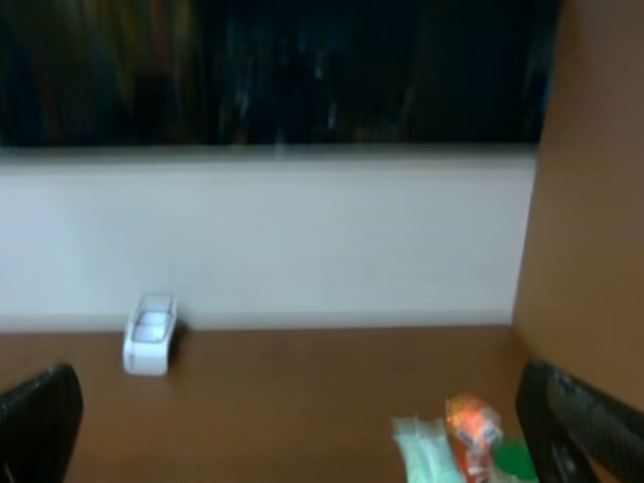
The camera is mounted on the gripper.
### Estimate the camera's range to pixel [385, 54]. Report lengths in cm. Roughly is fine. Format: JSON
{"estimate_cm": 84}

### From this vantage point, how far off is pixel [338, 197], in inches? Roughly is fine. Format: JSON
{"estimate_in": 36}

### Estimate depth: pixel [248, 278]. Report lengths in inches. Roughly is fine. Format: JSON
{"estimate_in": 38}

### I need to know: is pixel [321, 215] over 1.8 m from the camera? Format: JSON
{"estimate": false}

